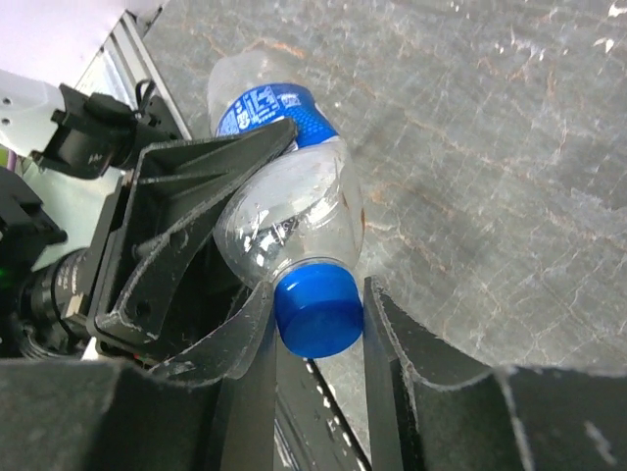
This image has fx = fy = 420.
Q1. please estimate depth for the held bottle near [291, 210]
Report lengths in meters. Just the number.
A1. 0.160

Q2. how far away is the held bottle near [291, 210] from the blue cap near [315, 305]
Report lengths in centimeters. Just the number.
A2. 4.5

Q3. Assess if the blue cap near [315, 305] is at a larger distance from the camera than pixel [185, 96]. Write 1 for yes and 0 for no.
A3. 0

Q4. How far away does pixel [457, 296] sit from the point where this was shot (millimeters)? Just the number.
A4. 316

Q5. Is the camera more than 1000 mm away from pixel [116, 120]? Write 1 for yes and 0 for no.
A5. 0

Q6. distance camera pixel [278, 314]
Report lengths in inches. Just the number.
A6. 4.2

